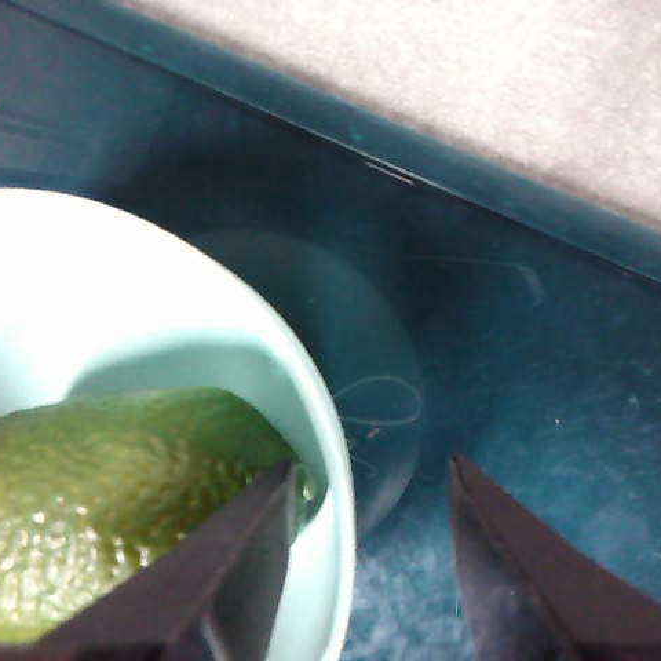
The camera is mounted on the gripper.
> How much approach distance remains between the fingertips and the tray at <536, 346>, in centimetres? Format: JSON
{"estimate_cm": 3.4}
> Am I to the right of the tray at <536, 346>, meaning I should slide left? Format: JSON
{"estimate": false}
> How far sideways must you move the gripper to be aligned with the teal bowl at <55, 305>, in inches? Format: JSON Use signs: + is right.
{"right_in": -3.0}
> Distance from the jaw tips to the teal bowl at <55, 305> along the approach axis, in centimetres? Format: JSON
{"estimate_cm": 3.9}
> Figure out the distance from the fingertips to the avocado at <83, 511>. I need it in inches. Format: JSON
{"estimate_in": 2.1}
